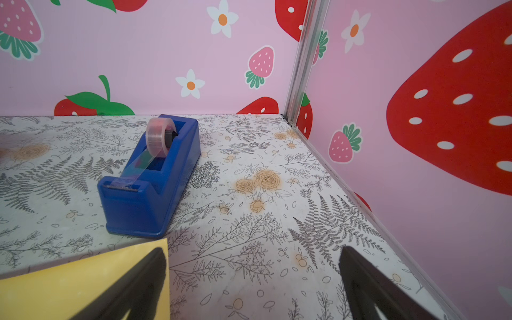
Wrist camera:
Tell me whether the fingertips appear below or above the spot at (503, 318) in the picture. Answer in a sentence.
The fingertips appear above the spot at (503, 318) in the picture.
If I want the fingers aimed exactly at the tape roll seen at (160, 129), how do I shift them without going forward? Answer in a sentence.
Relative to where the gripper currently aims, the tape roll seen at (160, 129) lies 11.4 cm to the left and 1.8 cm up.
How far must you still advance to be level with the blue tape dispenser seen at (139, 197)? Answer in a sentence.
Along where the gripper points, the separation between its tips and the blue tape dispenser seen at (139, 197) is 7.2 cm.
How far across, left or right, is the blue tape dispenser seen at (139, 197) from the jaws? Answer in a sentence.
The lateral move that lines the hand up with the blue tape dispenser seen at (139, 197) is 10.8 cm to the left.
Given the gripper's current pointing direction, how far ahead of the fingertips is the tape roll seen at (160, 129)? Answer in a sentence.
Only counting the approach direction, the tape roll seen at (160, 129) is forward of the fingertip plane by 14.7 cm.
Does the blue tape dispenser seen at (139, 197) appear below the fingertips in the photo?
No.
